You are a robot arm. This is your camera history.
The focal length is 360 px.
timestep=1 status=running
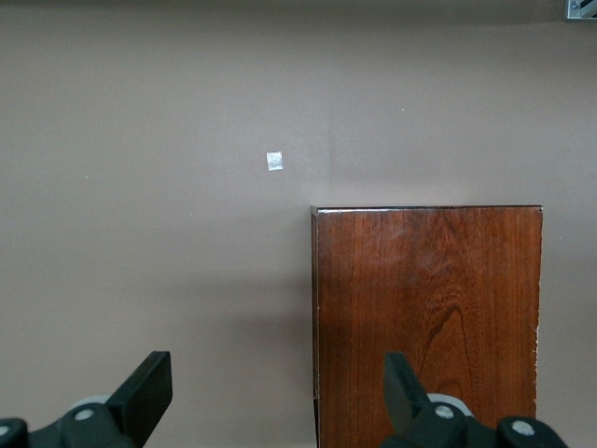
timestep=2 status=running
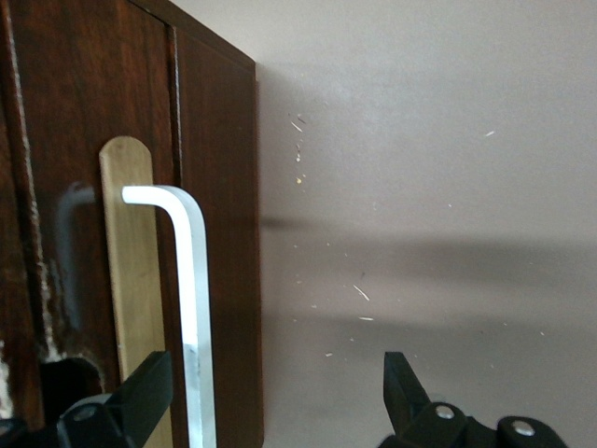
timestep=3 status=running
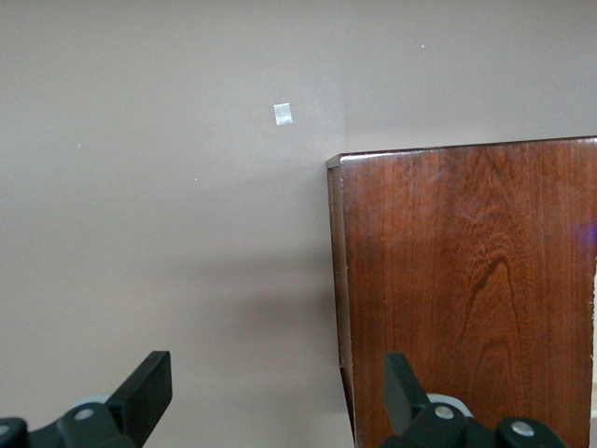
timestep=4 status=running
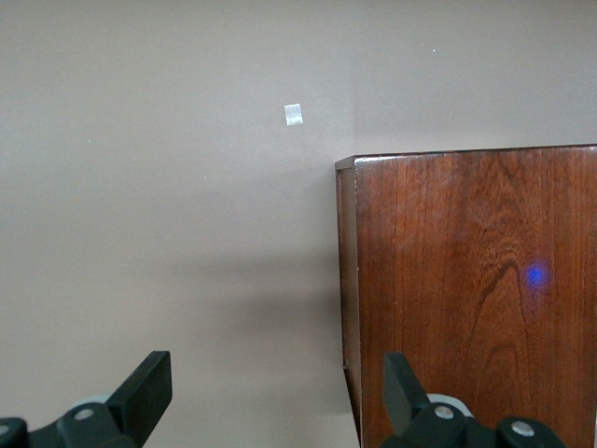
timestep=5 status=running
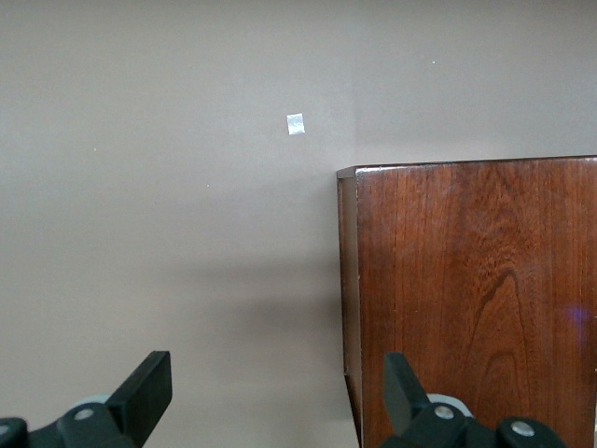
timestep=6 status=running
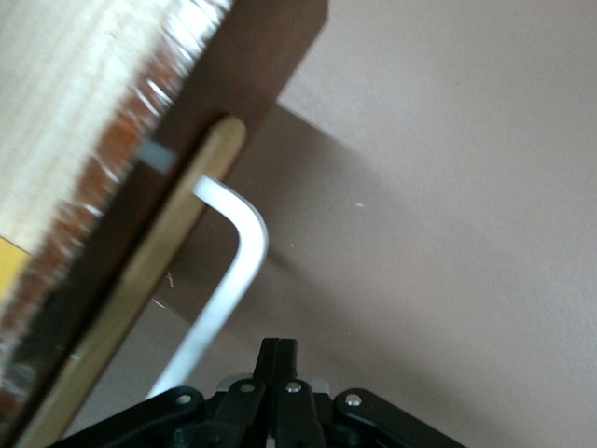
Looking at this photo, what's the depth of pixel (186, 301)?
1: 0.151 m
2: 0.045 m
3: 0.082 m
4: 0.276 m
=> 4: 0.276 m
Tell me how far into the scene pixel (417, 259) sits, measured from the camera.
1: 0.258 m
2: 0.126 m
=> 1: 0.258 m
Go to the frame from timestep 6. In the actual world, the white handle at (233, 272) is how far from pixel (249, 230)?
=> 0.015 m
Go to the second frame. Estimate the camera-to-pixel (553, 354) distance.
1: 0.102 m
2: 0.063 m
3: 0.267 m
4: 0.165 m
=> 3: 0.267 m
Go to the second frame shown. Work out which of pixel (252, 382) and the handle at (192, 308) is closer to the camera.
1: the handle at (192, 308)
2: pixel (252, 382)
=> 1: the handle at (192, 308)
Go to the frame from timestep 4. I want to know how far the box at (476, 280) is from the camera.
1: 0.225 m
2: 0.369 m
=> 2: 0.369 m
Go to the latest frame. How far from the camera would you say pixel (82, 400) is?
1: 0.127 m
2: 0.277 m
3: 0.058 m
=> 1: 0.127 m
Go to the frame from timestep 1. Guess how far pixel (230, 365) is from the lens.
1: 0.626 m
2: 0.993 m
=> 1: 0.626 m
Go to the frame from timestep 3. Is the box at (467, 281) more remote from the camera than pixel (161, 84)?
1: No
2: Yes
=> 1: No
